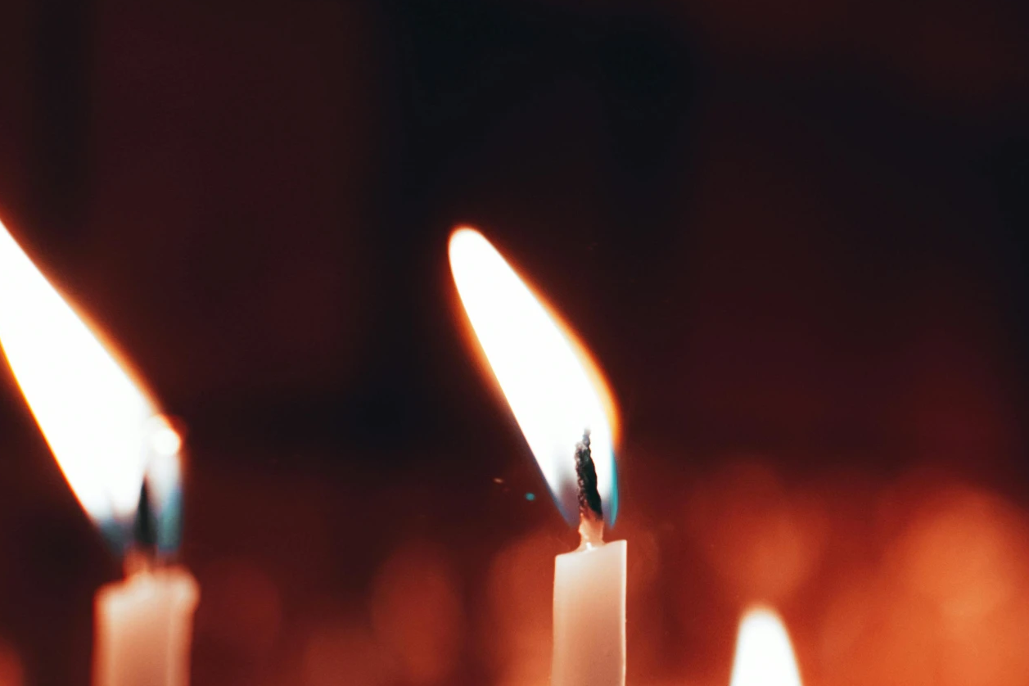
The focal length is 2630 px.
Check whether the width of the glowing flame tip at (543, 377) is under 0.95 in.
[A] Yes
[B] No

A

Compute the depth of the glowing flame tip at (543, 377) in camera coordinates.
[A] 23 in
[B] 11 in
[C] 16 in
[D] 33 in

B

